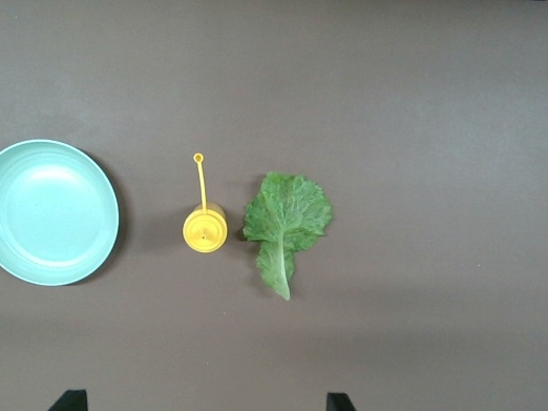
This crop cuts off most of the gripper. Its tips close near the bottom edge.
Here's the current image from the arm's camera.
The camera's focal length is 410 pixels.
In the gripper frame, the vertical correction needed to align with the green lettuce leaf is 7.0 cm up.
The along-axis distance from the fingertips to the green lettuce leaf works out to 40.7 cm.
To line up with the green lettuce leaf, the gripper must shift right.
